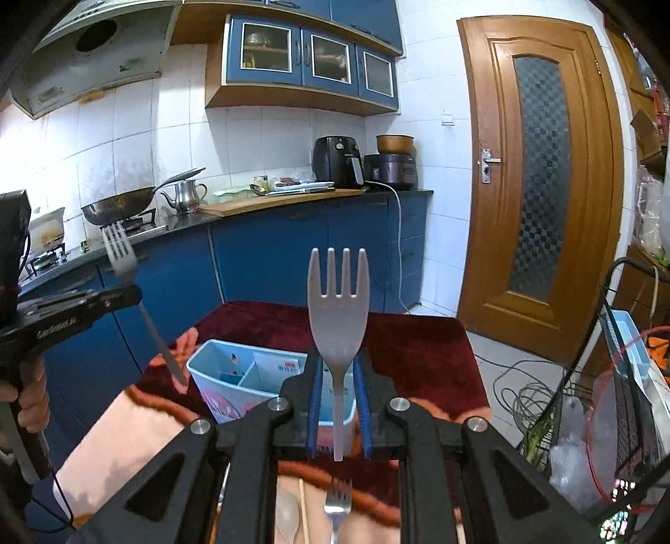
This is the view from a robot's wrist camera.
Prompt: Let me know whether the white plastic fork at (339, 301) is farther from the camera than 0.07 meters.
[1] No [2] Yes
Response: 2

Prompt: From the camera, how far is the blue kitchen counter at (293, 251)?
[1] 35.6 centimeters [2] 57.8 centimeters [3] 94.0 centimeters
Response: 3

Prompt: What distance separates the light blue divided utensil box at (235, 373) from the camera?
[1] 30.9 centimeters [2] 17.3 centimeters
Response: 1

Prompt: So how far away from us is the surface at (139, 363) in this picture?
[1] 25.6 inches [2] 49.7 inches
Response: 1

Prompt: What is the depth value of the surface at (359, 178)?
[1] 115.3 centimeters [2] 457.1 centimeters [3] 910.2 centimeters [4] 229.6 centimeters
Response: 1

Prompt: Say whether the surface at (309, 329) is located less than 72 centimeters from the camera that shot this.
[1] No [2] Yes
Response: 2

